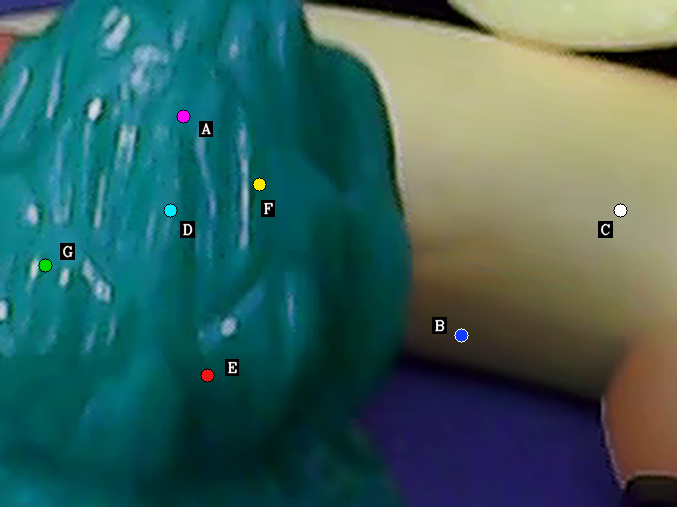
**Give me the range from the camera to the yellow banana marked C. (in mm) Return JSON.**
{"answer_mm": 168}

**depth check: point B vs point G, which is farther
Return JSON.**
{"answer": "point B"}

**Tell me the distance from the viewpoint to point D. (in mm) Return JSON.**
{"answer_mm": 84}

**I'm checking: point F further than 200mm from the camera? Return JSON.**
{"answer": false}

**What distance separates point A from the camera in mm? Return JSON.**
{"answer_mm": 84}

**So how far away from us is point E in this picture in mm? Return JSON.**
{"answer_mm": 88}

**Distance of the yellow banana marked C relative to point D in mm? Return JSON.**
{"answer_mm": 91}

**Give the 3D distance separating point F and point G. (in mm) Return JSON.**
{"answer_mm": 11}

